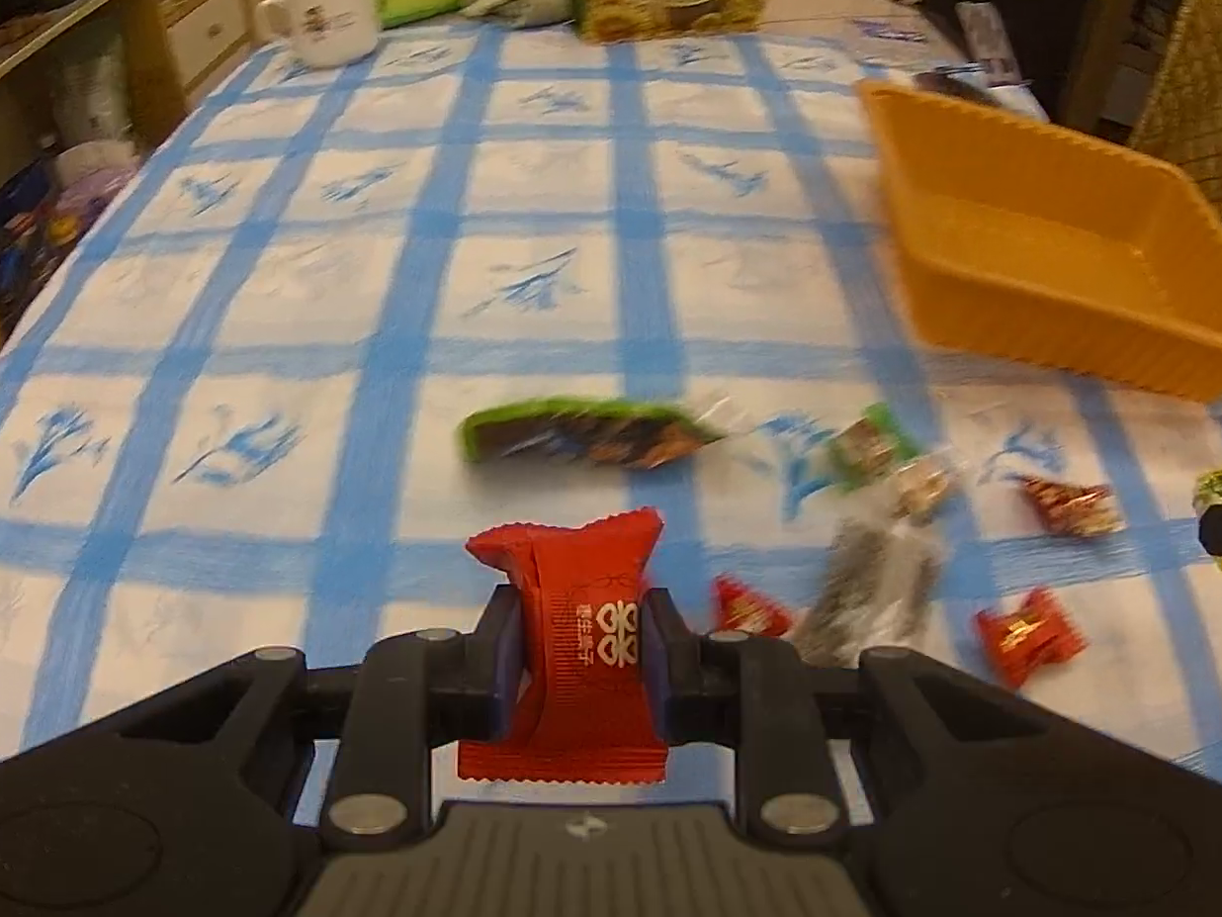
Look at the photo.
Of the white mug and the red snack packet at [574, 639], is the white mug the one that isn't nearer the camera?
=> Yes
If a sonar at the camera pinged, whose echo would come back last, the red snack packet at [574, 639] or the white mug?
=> The white mug
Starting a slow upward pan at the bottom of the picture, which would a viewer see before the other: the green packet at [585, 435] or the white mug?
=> The green packet
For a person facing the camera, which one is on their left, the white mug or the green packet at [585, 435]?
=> The green packet
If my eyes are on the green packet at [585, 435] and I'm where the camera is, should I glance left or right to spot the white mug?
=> Left
